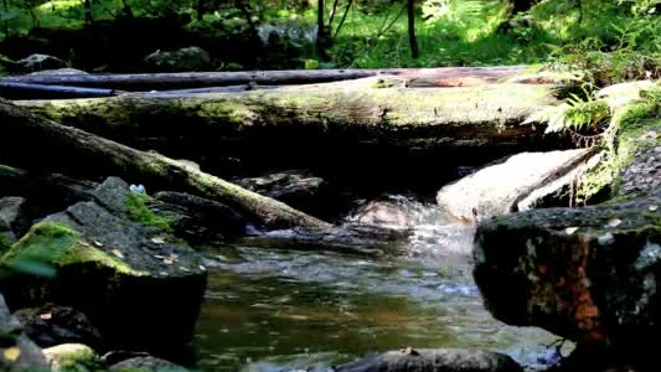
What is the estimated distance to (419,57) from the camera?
41.3ft

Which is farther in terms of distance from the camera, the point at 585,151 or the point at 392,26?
the point at 392,26

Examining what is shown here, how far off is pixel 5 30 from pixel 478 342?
1246 cm

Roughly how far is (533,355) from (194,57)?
10076mm

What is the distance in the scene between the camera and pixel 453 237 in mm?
6592

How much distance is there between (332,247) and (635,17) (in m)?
3.22

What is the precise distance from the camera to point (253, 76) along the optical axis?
8770 mm

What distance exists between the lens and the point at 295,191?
7.37m

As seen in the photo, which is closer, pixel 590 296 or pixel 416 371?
pixel 590 296

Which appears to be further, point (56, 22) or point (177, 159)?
point (56, 22)

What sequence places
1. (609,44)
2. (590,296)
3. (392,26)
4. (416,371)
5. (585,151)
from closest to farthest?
(590,296), (416,371), (585,151), (609,44), (392,26)

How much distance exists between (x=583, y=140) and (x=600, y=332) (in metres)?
4.44

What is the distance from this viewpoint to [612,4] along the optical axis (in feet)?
37.9

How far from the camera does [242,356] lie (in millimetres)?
3751

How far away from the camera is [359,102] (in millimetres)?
7456

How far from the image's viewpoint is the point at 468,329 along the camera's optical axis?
4.22 m

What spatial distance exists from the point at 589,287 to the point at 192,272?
1730mm

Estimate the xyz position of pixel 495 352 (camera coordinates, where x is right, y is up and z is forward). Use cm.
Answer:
(69, -70, 354)

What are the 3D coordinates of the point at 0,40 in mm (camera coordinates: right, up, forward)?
(-5460, 2412, 13813)

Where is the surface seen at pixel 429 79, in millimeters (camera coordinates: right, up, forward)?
(951, 1017, 8062)

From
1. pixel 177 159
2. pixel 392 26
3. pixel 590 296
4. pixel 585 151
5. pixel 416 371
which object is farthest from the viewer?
pixel 392 26

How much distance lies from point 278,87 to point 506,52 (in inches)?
215

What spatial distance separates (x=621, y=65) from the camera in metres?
6.76
